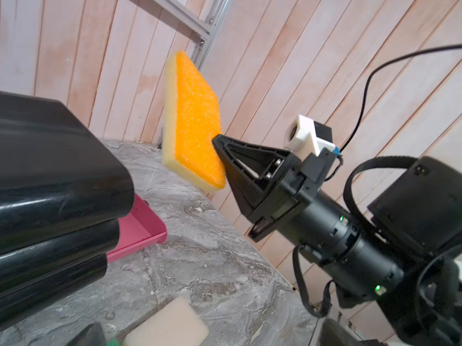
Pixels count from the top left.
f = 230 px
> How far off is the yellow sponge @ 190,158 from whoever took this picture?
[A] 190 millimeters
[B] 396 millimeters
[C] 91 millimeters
A
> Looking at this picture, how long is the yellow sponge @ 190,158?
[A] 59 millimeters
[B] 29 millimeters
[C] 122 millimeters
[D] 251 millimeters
C
